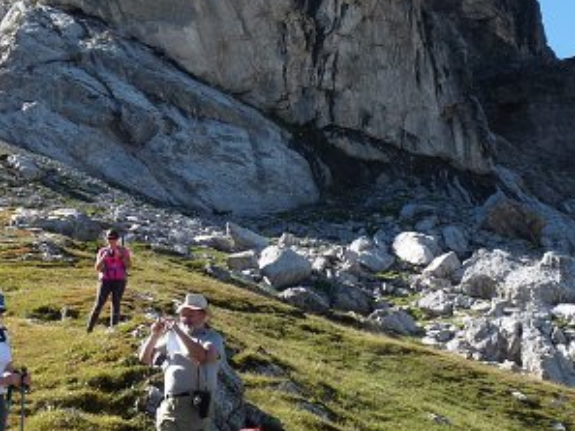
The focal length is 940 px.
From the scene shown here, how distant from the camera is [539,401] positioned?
3474 centimetres

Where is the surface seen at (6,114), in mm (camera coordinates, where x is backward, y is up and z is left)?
(-76431, 8208, 22930)

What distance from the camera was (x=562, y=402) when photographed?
1381 inches

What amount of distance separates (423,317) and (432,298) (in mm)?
3548

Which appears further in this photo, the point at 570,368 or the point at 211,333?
the point at 570,368

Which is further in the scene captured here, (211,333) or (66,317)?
(66,317)

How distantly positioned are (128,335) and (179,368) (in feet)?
31.4

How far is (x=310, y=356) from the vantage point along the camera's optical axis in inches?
1250

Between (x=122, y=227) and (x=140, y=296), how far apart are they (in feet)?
81.1

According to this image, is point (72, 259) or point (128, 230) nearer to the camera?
point (72, 259)

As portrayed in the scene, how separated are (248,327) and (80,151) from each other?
46816 millimetres

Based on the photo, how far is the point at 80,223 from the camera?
4647 cm

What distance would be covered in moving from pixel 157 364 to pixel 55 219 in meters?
29.1

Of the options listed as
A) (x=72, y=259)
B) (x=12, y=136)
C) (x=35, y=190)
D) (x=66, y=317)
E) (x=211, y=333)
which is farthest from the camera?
(x=12, y=136)

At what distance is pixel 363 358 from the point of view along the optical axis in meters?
34.8

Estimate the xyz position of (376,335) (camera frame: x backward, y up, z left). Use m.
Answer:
(-41.96, -5.22, -3.89)

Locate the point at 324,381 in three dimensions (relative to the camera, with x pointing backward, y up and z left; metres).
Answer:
(-26.92, -4.63, -1.02)

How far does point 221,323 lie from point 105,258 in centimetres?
865

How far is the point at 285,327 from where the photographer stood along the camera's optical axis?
1429 inches

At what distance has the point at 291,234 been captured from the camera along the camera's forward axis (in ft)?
232

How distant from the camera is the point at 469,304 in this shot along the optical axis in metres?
55.4

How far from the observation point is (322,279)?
173ft

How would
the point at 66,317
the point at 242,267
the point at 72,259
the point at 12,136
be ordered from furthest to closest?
the point at 12,136
the point at 242,267
the point at 72,259
the point at 66,317
